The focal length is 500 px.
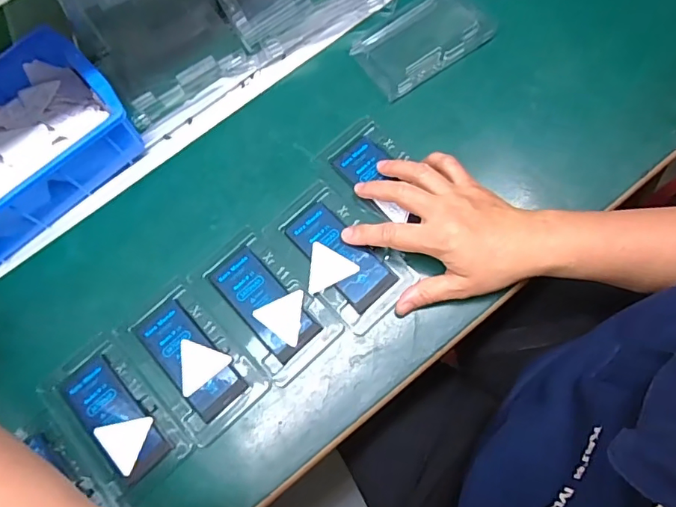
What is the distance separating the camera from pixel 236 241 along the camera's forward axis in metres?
0.449

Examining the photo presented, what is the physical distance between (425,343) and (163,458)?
0.230 m

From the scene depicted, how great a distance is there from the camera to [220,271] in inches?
17.39

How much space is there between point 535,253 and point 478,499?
195 mm

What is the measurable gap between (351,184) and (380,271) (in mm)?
86

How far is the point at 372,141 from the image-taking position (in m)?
0.467

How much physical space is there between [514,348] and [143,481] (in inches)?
15.25

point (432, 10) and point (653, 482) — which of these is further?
point (432, 10)

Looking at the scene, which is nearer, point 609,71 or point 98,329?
point 98,329

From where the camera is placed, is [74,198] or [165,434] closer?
[165,434]

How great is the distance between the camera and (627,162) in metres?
0.454

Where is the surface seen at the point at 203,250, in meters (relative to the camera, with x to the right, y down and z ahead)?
(-0.119, -0.002, 0.449)

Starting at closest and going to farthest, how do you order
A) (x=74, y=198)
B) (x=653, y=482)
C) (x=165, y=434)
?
(x=653, y=482)
(x=165, y=434)
(x=74, y=198)

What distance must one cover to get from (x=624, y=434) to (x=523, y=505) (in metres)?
0.077

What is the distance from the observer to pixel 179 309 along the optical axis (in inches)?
17.09

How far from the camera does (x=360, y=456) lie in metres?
0.591

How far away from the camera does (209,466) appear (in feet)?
1.319

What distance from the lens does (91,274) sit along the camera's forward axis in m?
0.446

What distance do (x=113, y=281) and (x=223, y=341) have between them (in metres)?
0.113

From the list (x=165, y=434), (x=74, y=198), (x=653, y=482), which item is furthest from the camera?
(x=74, y=198)

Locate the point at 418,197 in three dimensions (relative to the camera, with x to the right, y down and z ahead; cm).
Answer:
(6.6, -4.6, 41.2)

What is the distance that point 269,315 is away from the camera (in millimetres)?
430

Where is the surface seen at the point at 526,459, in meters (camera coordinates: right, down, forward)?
(0.103, 0.113, 0.275)
